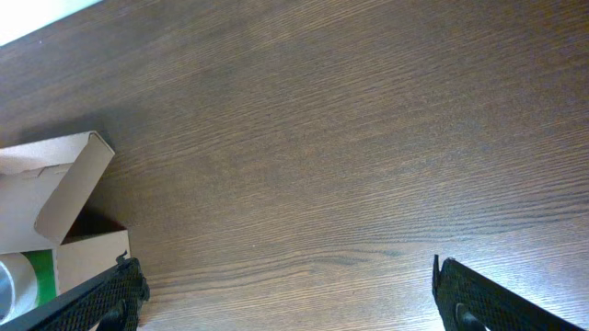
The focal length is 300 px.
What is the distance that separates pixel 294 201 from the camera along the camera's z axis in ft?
1.158

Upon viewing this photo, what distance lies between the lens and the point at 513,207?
1.004ft

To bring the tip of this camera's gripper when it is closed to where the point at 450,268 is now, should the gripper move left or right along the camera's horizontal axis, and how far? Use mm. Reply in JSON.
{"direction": "right", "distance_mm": 47}

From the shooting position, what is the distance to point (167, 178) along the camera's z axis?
0.388 metres

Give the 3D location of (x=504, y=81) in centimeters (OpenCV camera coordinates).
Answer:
(22.3, -8.7, 31.0)

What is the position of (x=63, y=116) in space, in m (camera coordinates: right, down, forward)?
(-0.328, -0.069, 0.425)

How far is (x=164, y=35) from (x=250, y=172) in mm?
219

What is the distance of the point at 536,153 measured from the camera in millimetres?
303

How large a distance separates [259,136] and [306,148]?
60mm

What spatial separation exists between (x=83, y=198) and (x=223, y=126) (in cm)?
18.0

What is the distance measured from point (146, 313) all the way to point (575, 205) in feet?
1.666

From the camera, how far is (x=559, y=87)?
0.300 m

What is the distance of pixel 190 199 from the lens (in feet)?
1.249

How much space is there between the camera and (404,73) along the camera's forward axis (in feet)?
1.085

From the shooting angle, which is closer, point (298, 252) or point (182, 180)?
point (298, 252)

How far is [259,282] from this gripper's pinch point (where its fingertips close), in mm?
289

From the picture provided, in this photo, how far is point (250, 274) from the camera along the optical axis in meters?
0.362

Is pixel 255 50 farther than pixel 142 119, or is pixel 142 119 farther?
pixel 142 119

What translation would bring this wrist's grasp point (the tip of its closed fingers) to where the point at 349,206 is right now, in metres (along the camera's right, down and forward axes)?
(0.066, 0.013, 0.245)

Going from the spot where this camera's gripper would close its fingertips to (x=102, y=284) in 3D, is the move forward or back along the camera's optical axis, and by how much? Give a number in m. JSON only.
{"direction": "back", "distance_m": 0.020}

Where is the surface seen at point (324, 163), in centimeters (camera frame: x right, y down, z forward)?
(3.8, -0.1, 34.7)

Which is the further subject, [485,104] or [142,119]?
[142,119]

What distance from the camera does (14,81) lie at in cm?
44.6

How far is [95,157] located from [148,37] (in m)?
0.174

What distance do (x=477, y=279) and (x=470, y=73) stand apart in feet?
1.010
